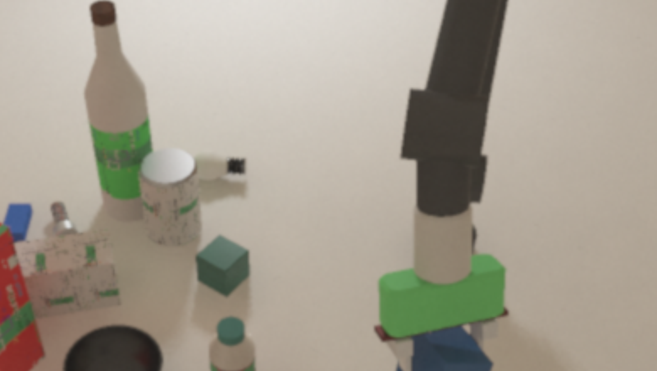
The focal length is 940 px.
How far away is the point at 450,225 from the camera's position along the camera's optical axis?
0.79m

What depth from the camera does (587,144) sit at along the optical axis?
54.60 inches

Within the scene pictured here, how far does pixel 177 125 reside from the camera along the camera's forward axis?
1.39m

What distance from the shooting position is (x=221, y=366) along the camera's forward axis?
0.97 metres

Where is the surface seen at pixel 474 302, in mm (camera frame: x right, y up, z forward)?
(127, -104, 839)

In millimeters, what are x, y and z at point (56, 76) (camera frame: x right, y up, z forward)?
(-434, 175, 1475)

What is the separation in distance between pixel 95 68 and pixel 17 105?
14.74 inches

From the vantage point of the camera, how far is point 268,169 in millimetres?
1322

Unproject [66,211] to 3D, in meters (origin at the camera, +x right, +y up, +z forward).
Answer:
(-0.348, -0.033, 1.217)

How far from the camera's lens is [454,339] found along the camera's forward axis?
87.1 centimetres

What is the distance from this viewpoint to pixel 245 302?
113.3 centimetres

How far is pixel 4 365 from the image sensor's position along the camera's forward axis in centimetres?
99.1

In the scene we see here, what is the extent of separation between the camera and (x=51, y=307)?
1.09 meters
